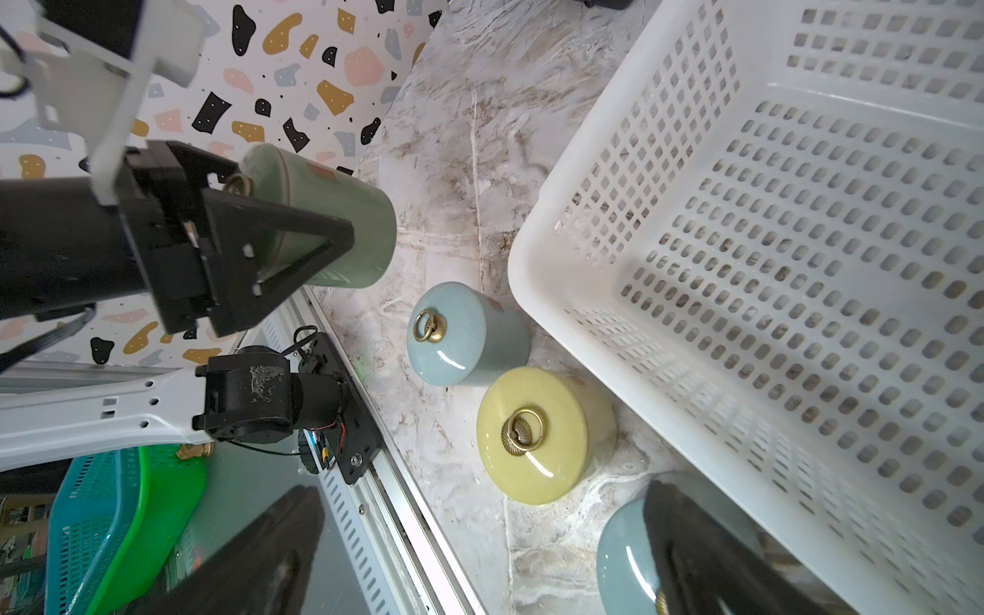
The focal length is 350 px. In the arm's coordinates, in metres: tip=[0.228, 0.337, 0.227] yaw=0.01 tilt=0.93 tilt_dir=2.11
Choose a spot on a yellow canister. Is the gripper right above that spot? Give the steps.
Yellow canister: pixel (548, 430)
Where the gripper would land: (638, 452)
Error right in the picture ≈ -0.030 m
Error up in the picture ≈ 0.015 m
Picture right, in the arm's axes = (cos(yaw), sin(yaw)) = (cos(0.01), sin(0.01)) = (1.000, 0.010)
Picture up, in the arm's axes = (-sin(yaw), cos(yaw)) = (-0.010, 1.000)
Move = error right × picture right + error up × picture up = -0.030 × (1.000, 0.010) + 0.015 × (-0.010, 1.000) = (-0.030, 0.015) m
New position = tip + move = (0.228, 0.337) + (-0.030, 0.015) = (0.198, 0.352) m
Distance to move = √((-0.030)² + 0.015²) = 0.034 m
Lined up (within 0.02 m)? 0.034 ≥ 0.02, so no
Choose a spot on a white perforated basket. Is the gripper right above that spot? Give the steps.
White perforated basket: pixel (746, 257)
Where the gripper would land: (638, 452)
Error right in the picture ≈ 0.087 m
Error up in the picture ≈ 0.124 m
Picture right, in the arm's axes = (cos(yaw), sin(yaw)) = (cos(0.01), sin(0.01)) = (1.000, 0.010)
Picture up, in the arm's axes = (-sin(yaw), cos(yaw)) = (-0.010, 1.000)
Move = error right × picture right + error up × picture up = 0.087 × (1.000, 0.010) + 0.124 × (-0.010, 1.000) = (0.086, 0.125) m
New position = tip + move = (0.228, 0.337) + (0.086, 0.125) = (0.314, 0.462) m
Distance to move = √(0.086² + 0.125²) = 0.152 m
Lined up (within 0.02 m)? 0.152 ≥ 0.02, so no
